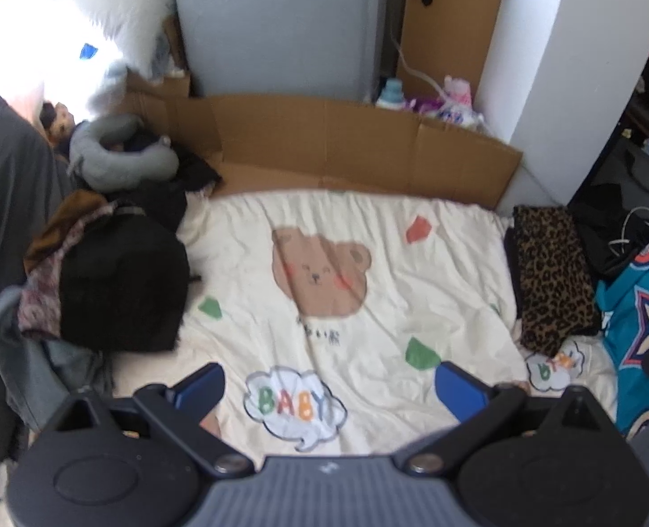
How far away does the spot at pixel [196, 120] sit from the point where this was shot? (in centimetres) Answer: 76.3 cm.
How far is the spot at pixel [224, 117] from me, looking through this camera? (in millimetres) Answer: 753 mm or so.
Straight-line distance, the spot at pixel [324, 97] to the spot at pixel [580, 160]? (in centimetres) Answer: Just about 60.9 cm.
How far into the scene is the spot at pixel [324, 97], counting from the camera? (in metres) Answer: 0.660 m or so.
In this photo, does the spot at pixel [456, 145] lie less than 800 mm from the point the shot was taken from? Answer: yep
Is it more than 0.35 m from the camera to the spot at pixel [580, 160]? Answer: yep
